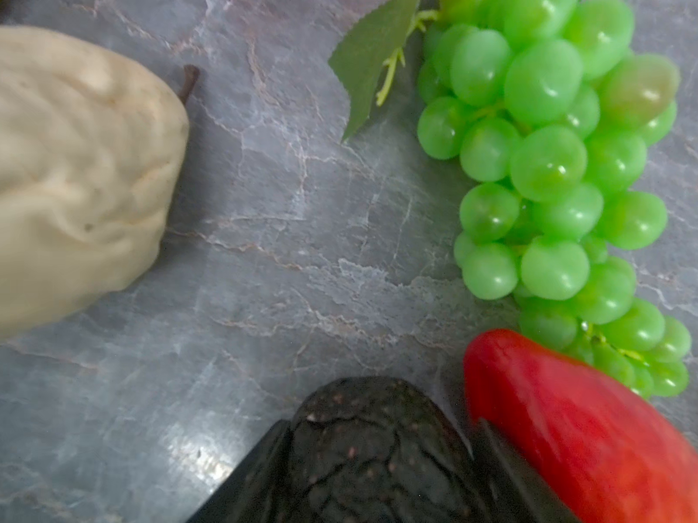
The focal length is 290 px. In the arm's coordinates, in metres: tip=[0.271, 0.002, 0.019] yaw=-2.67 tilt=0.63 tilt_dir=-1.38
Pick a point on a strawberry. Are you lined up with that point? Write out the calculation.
Strawberry: at (580, 443)
Spot straight below the gripper: (372, 415)
Offset right in the picture ≈ 0.044 m
Offset up in the picture ≈ 0.005 m (measured in the arm's xy plane; from this camera angle, the point appears below the landing spot)
Picture right, in the arm's axes = (cos(yaw), sin(yaw)) = (cos(-2.67), sin(-2.67)) = (-0.891, -0.454)
Picture up, in the arm's axes = (-sin(yaw), cos(yaw)) = (0.454, -0.891)
Move = offset right × picture right + offset up × picture up = 0.044 × (-0.891, -0.454) + 0.005 × (0.454, -0.891) = (-0.037, -0.024) m
Goal = tip + move = (0.271, 0.002) + (-0.037, -0.024) = (0.234, -0.022) m
Length of the move = √((-0.037)² + (-0.024)²) = 0.044 m
Lined up (within 0.02 m)? 0.044 ≥ 0.02, so no
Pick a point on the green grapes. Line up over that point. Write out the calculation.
Green grapes: at (553, 181)
Spot straight below the gripper: (372, 415)
Offset right in the picture ≈ 0.039 m
Offset up in the picture ≈ 0.069 m
Picture right, in the arm's axes = (cos(yaw), sin(yaw)) = (cos(-2.67), sin(-2.67)) = (-0.891, -0.454)
Picture up, in the arm's axes = (-sin(yaw), cos(yaw)) = (0.454, -0.891)
Move = offset right × picture right + offset up × picture up = 0.039 × (-0.891, -0.454) + 0.069 × (0.454, -0.891) = (-0.003, -0.079) m
Goal = tip + move = (0.271, 0.002) + (-0.003, -0.079) = (0.268, -0.077) m
Length of the move = √((-0.003)² + (-0.079)²) = 0.079 m
Lined up before the move (within 0.02 m)? 0.079 ≥ 0.02, so no
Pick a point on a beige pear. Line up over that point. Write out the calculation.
Beige pear: at (59, 172)
Spot straight below the gripper: (372, 415)
Offset right in the picture ≈ -0.075 m
Offset up in the picture ≈ 0.065 m
Picture right, in the arm's axes = (cos(yaw), sin(yaw)) = (cos(-2.67), sin(-2.67)) = (-0.891, -0.454)
Picture up, in the arm's axes = (-sin(yaw), cos(yaw)) = (0.454, -0.891)
Move = offset right × picture right + offset up × picture up = -0.075 × (-0.891, -0.454) + 0.065 × (0.454, -0.891) = (0.096, -0.024) m
Goal = tip + move = (0.271, 0.002) + (0.096, -0.024) = (0.367, -0.022) m
Length of the move = √(0.096² + (-0.024)²) = 0.099 m
Lined up before the move (within 0.02 m)? 0.099 ≥ 0.02, so no
